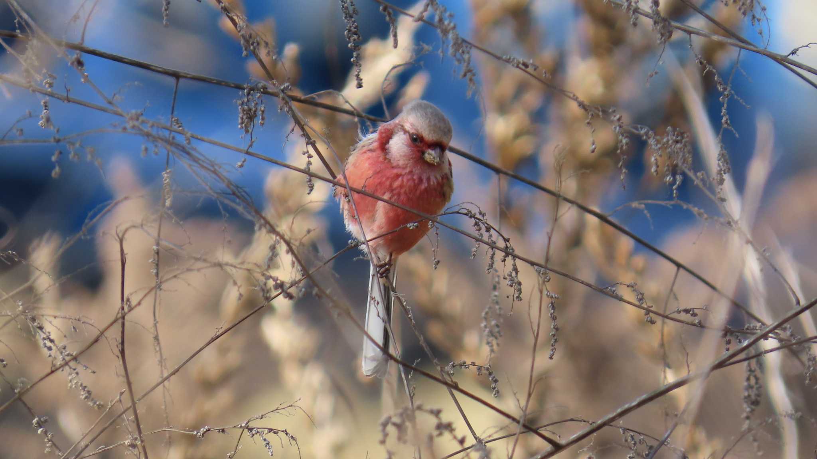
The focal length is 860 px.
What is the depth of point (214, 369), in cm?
47.0
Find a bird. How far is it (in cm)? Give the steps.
Pixel: (388, 224)
Endpoints: (364, 374), (417, 99)
Span in the image = √((417 - 364)² + (374 - 99)²) = 280 px
Physical span ≈ 14.5 cm
Depth = focal length × physical span / span in the image = 860 × 14.5 / 280 = 44.5 cm
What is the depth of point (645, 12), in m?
0.323
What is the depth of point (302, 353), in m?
0.480
